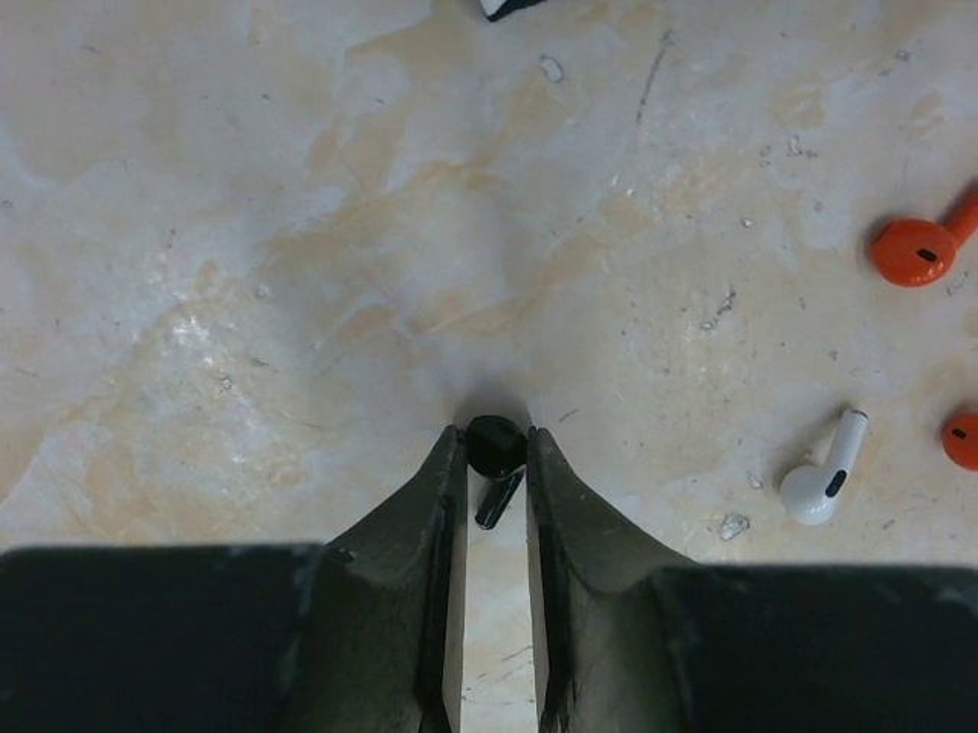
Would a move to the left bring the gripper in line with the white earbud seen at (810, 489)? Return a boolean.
false

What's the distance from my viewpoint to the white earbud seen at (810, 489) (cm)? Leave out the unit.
15.5

